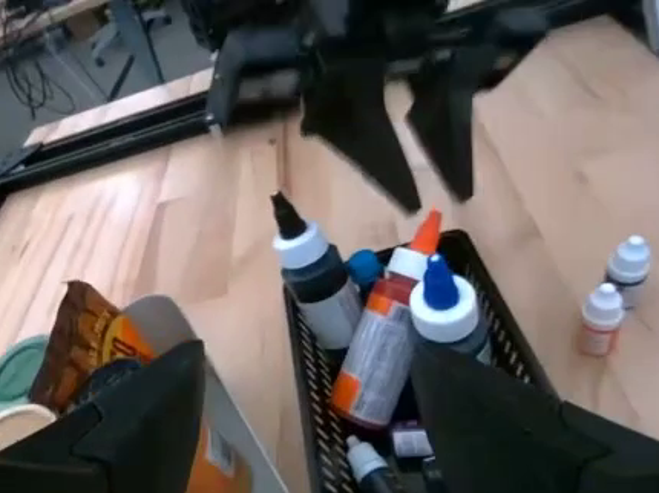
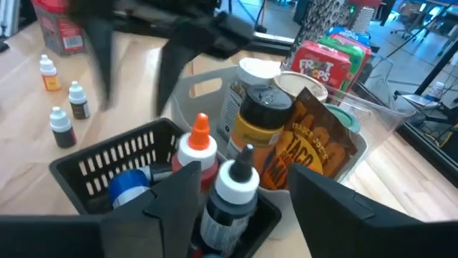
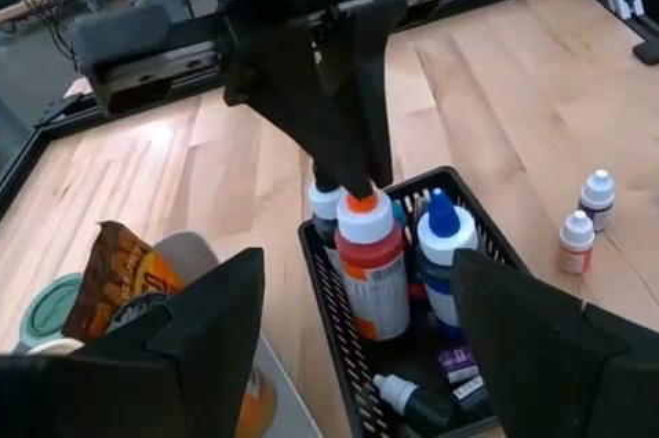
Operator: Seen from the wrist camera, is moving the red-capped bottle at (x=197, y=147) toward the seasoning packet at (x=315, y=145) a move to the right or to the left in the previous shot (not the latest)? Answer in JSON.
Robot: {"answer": "right"}
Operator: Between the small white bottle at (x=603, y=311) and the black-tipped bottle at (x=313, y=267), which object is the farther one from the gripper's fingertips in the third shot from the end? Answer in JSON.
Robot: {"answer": "small white bottle"}
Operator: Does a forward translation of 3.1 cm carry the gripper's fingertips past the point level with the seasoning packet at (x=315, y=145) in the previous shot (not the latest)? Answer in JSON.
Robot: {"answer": false}
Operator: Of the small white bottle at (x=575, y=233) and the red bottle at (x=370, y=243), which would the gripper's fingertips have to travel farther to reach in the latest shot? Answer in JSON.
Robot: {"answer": "small white bottle"}
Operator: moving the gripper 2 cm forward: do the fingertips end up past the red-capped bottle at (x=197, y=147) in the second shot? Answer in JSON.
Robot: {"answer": false}
